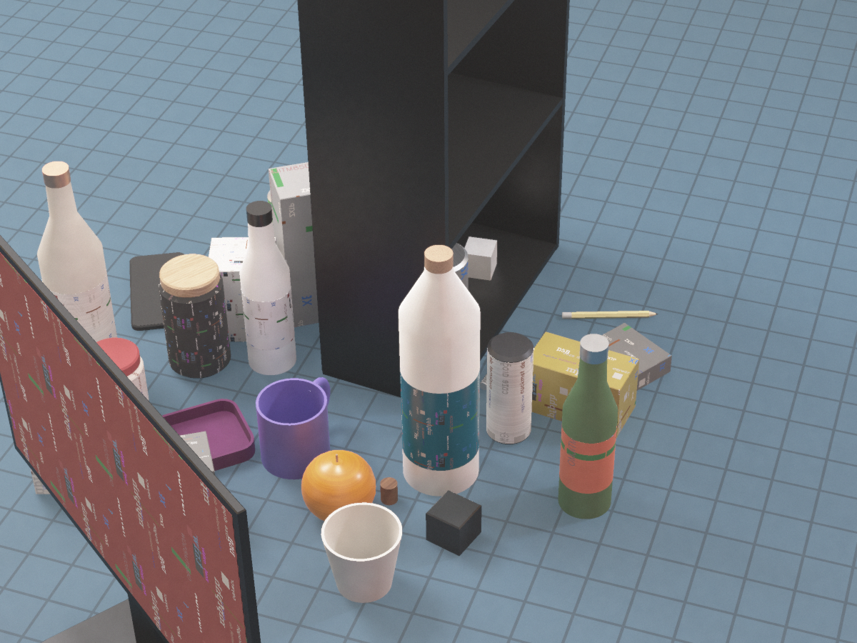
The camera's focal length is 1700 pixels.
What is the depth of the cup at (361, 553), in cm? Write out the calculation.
Actual size ≈ 10.5 cm
Edge pixels: (361, 503), (361, 602)
Size in pixels = 602 - 503 = 99 px
Distance = focal length · actual size / size in pixels = 1700 · 10.5 / 99 = 180.3 cm
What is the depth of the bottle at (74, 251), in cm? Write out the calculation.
Actual size ≈ 7.4 cm
Edge pixels: (38, 257), (102, 247)
Size in pixels = √((102 - 38)² + (257 - 247)²) = 65 px
Distance = focal length · actual size / size in pixels = 1700 · 7.4 / 65 = 193.5 cm
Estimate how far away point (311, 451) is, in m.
1.947
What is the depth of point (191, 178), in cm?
245.5
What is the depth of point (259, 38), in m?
2.775
